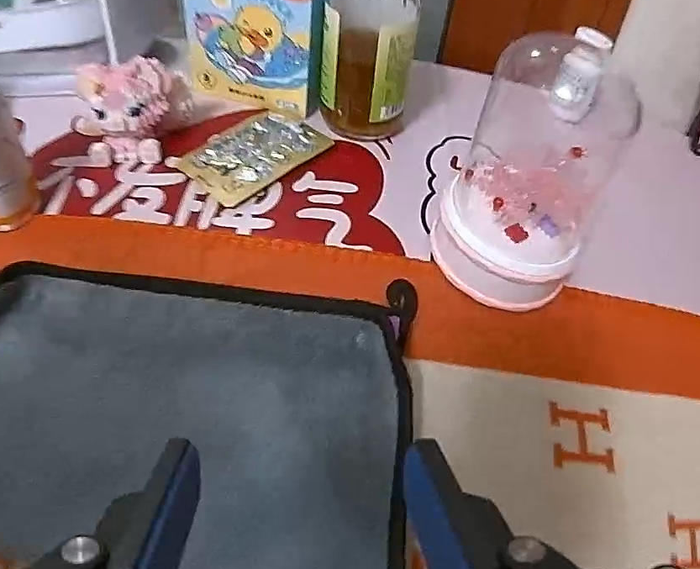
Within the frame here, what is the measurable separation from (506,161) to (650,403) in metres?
0.195

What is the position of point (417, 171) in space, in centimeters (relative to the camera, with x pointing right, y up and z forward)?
(5.7, 9.4, 42.0)

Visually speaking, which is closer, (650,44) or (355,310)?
(355,310)

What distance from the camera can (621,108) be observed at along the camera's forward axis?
24.2 centimetres

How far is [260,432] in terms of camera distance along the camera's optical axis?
25.7cm

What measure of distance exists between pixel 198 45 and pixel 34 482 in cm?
37.9

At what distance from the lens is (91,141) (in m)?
0.407

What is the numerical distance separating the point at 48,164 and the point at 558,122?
1.304ft

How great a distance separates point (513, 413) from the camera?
11.69 inches

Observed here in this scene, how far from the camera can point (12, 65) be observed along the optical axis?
1.422 ft

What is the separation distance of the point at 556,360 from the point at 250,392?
0.657ft

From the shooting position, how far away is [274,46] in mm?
395

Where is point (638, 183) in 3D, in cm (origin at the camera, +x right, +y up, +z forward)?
(29.4, 10.5, 45.8)

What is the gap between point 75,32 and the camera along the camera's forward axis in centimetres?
37.6

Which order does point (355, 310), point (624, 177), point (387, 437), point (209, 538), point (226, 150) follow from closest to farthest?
point (209, 538) → point (387, 437) → point (355, 310) → point (226, 150) → point (624, 177)

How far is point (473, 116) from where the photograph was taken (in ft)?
1.582

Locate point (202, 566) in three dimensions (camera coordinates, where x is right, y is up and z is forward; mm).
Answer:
(-67, -132, 208)

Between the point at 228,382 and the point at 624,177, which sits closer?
the point at 228,382

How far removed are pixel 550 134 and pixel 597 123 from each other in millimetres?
28

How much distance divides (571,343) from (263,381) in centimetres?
21.0

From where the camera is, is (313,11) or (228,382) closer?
(228,382)

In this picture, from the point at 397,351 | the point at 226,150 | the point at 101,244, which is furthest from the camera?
the point at 226,150

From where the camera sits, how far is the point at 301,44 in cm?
38.5
